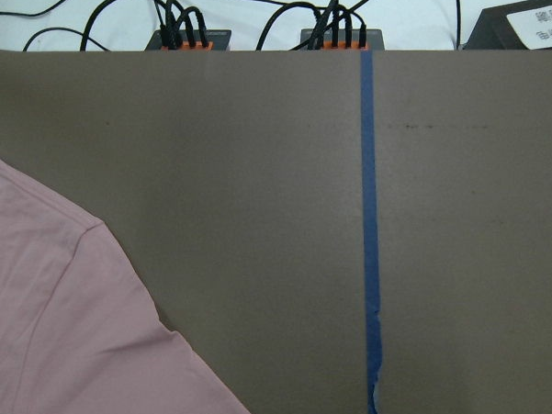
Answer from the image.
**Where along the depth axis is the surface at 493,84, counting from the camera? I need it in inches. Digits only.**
13.7

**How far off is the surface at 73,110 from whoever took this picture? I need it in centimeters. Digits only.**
36.1

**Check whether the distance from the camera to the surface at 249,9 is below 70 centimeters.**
Yep.

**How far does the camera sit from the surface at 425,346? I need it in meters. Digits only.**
0.273

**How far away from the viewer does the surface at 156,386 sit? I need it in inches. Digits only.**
10.7

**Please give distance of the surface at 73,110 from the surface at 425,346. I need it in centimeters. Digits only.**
33.0

